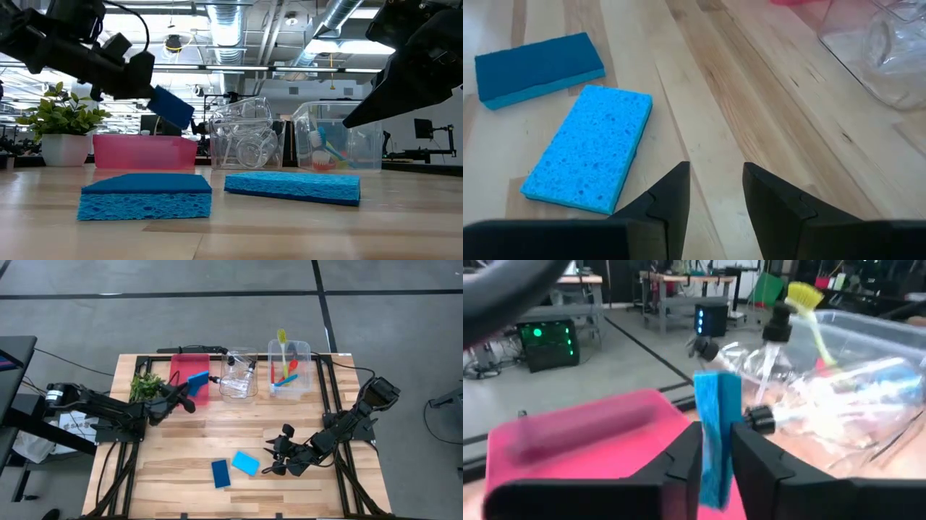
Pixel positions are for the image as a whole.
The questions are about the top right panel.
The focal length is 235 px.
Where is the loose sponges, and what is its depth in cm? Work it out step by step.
Pixel: (589, 151)
Edges: (556, 134), (632, 162)
Apparent size = √((632 − 556)² + (162 − 134)²) = 81 px
Physical size ≈ 6.7 cm
Depth = focal length × physical size ÷ apparent size = 235 × 6.7 ÷ 81 = 19.4 cm
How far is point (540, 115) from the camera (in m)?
0.216
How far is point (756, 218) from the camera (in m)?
0.088
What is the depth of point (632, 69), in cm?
25.8
